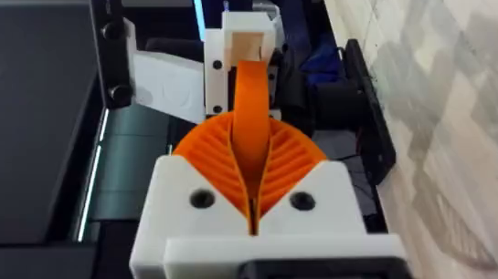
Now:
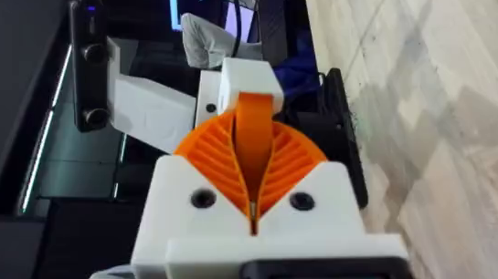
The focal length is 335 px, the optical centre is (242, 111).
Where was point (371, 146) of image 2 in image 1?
[392, 103]
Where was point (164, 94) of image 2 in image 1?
[177, 62]
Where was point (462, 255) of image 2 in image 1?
[493, 180]
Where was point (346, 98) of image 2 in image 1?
[365, 64]
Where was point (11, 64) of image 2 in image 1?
[59, 99]
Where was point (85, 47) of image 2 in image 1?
[103, 27]
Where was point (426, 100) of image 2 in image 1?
[438, 36]
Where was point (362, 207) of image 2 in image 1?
[391, 168]
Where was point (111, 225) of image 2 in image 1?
hidden
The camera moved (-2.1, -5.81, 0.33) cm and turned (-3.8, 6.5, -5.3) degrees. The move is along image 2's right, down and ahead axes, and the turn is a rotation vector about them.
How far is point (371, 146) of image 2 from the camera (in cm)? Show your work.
Match in image 1: (392, 103)
Lens distortion: small
Corrected for the turn = (392, 103) rotated by (3.8, -6.5, 5.3) degrees = (350, 93)
Disparity in y = 93 - 146 = -53 px
Pixels from centre = 93 - 111 = -18 px
Depth = (focal length × move down - pixels from centre × move ahead) / disparity = (335 × (-5.81) - (-18) × 0.33) / (-53) = (-1946.35 - (-5.94)) / (-53) = -1940.41 / (-53) = 36.6 cm
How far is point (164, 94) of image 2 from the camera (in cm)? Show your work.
Match in image 1: (177, 62)
Lens distortion: small
Corrected for the turn = (177, 62) rotated by (3.8, -6.5, 5.3) degrees = (142, 29)
Disparity in y = 29 - 94 = -65 px
Pixels from centre = 29 - 111 = -82 px
Depth = (focal length × move down - pixels from centre × move ahead) / disparity = (335 × (-5.81) - (-82) × 0.33) / (-65) = (-1946.35 - (-27.06)) / (-65) = -1919.29 / (-65) = 29.5 cm
